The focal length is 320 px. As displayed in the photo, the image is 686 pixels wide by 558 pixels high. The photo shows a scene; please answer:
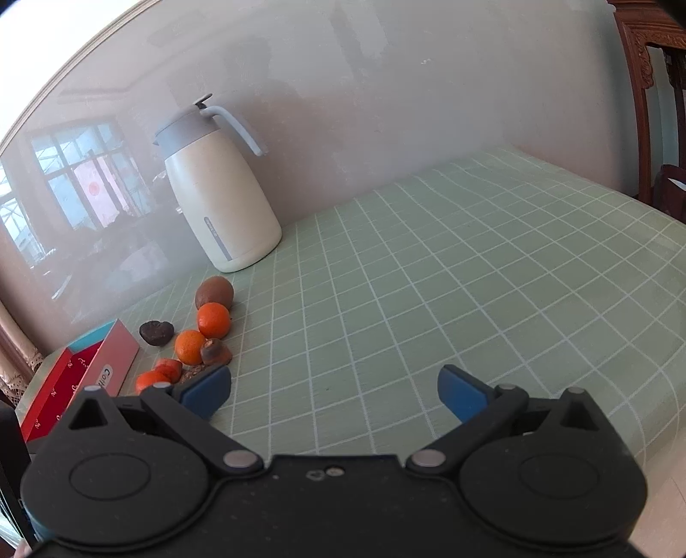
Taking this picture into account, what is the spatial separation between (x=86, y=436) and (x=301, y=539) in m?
0.053

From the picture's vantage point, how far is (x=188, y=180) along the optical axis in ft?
1.320

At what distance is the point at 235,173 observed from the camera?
1.380 ft

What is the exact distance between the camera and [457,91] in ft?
1.544

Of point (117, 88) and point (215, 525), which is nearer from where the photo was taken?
point (215, 525)

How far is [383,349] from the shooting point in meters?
0.241

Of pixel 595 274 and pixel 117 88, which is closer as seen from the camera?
pixel 595 274

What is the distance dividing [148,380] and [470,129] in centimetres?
63.7

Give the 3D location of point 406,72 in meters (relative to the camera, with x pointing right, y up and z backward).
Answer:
(0.123, 0.379, -0.451)

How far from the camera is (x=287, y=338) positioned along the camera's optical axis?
0.299 metres

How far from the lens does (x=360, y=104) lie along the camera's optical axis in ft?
1.563

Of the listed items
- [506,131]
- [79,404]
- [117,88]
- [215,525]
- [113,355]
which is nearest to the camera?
[215,525]

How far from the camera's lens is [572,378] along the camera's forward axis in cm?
14.8

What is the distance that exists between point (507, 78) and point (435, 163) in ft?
0.822

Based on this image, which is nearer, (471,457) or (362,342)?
(471,457)

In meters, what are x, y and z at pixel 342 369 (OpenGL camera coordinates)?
(0.005, -0.060, -0.240)

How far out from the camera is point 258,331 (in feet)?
1.072

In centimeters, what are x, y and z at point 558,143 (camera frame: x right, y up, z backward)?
(49.5, 32.8, -52.5)

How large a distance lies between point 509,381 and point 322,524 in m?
0.171

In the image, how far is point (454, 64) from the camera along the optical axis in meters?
0.444

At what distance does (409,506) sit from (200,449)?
0.043 meters

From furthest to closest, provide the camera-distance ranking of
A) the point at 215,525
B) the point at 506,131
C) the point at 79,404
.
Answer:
the point at 506,131, the point at 79,404, the point at 215,525

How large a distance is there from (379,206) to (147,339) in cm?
37.9
